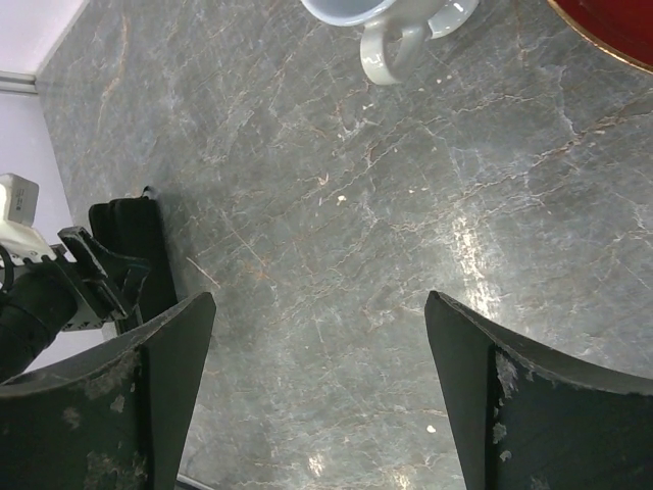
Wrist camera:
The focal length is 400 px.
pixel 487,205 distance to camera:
26.5 cm.
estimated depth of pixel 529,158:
24.5 cm.
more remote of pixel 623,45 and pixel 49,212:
Pixel 49,212.
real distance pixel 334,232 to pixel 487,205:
13.2 cm.
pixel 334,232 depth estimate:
34.9 cm.
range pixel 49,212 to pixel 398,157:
73.6 cm.
